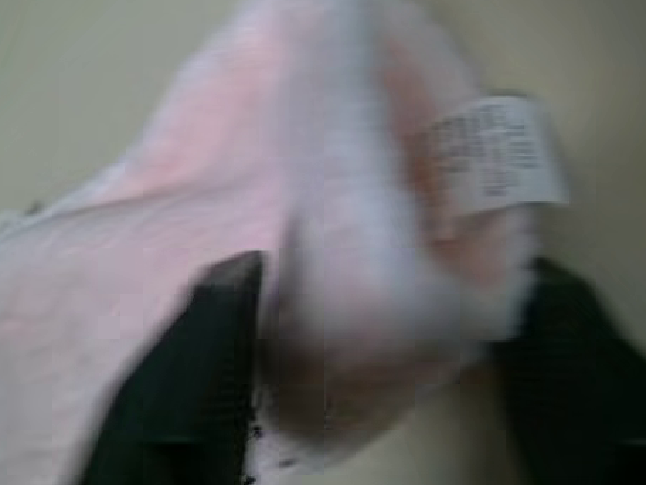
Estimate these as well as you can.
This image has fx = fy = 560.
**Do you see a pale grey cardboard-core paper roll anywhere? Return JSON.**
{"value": false}

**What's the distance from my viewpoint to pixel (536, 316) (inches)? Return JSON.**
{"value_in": 3.0}

